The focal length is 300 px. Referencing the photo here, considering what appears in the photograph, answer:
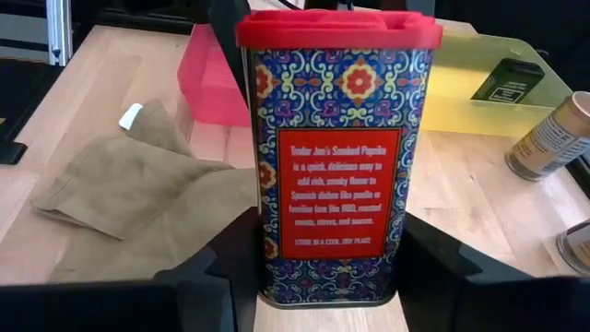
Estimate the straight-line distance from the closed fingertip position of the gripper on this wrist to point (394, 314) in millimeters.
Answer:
222

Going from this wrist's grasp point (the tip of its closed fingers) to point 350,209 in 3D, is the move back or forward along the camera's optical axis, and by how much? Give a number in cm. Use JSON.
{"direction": "back", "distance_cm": 3.1}

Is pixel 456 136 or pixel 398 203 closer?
pixel 398 203

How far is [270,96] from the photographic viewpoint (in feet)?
0.220

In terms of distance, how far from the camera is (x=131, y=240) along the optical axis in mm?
259

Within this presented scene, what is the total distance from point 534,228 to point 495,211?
0.049m

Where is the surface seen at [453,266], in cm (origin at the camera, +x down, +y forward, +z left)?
(2.1, 6.4, -3.4)

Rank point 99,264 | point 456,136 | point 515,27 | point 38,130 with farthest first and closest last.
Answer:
point 515,27 > point 456,136 > point 38,130 > point 99,264

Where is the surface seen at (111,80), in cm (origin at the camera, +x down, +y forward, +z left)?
(-11.8, 40.0, 25.2)

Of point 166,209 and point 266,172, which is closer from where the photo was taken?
point 266,172

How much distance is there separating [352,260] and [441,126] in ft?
1.360

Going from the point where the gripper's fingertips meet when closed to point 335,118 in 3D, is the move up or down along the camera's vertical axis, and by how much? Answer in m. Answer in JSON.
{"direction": "up", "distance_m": 0.030}

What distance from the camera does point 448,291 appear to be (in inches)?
2.53

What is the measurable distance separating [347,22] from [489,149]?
466 mm

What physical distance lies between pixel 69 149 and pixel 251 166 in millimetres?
200

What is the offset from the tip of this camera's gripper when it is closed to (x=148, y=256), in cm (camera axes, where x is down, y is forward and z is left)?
(5.6, 13.9, 13.5)

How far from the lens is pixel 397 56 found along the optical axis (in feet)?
0.210

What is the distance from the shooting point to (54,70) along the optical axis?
0.394m

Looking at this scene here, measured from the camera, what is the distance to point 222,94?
13.35 inches

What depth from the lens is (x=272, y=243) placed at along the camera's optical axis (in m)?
0.082

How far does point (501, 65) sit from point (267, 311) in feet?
1.539

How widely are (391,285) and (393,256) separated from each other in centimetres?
1.0

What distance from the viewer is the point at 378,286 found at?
0.087 meters

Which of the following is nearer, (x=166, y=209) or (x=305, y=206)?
(x=305, y=206)

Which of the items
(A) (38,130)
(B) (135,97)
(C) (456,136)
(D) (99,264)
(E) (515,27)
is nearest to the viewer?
(D) (99,264)

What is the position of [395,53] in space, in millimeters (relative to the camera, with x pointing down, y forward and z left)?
(-24, 64, -21)

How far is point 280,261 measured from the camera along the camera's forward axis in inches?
3.28
